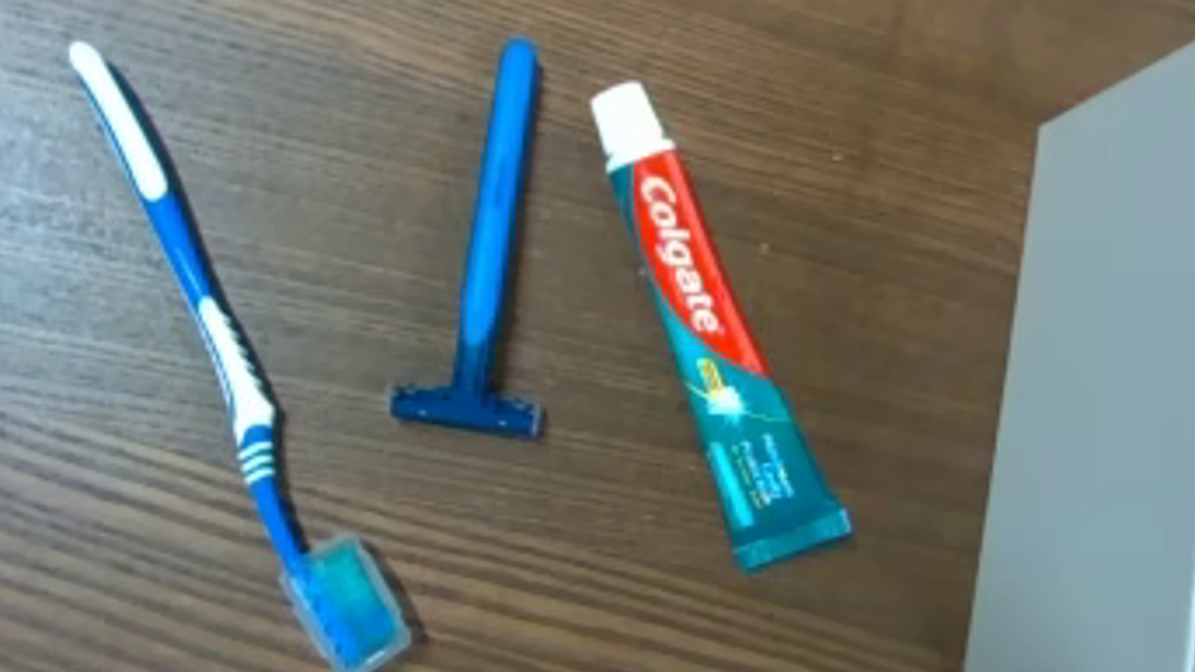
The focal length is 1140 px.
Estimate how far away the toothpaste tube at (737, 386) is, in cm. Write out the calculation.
Physical span ~ 14.3 cm
Endpoints: (629, 85), (797, 551)
Span in the image = sqrt((797 - 629)**2 + (551 - 85)**2) = 495 px
Distance = focal length * physical span / span in the image = 1140 * 14.3 / 495 = 32.9 cm
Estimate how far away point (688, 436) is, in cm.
33.6
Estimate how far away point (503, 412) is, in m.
0.32
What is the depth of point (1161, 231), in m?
0.29
